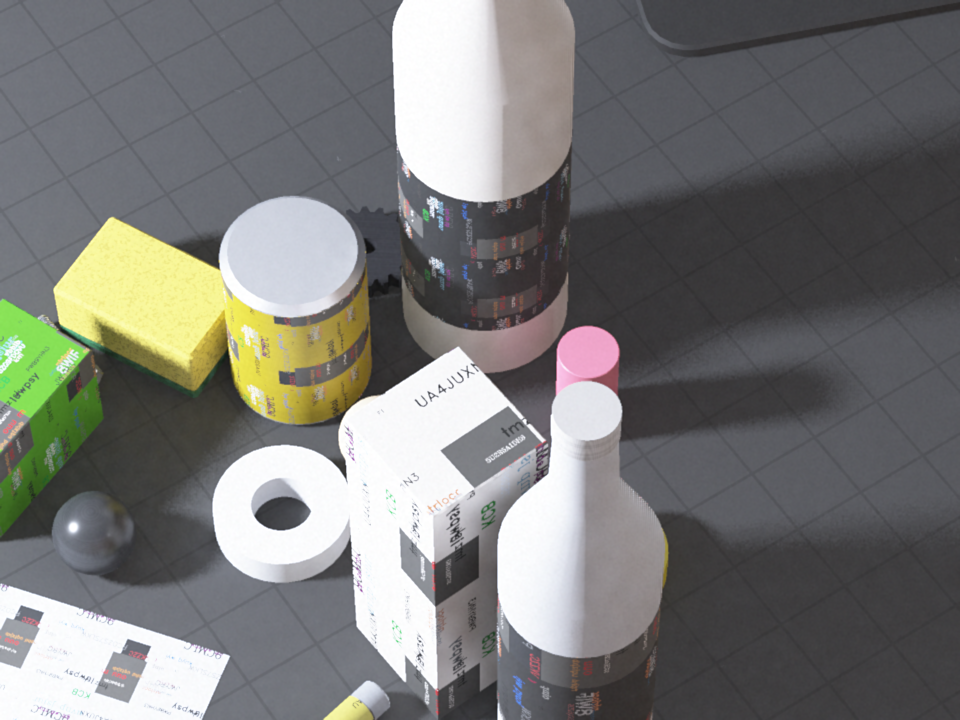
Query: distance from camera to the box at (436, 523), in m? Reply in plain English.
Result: It's about 1.68m away.
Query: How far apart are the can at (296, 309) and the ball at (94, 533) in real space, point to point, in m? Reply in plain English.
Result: The distance is about 0.15m.
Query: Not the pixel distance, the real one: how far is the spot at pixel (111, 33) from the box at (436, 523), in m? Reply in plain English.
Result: Approximately 0.51m.
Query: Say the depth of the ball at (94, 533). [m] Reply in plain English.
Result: Its depth is about 1.85m.
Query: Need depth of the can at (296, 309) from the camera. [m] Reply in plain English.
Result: The depth is 1.84m.
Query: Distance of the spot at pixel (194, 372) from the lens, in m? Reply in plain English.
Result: I'd estimate 1.92m.
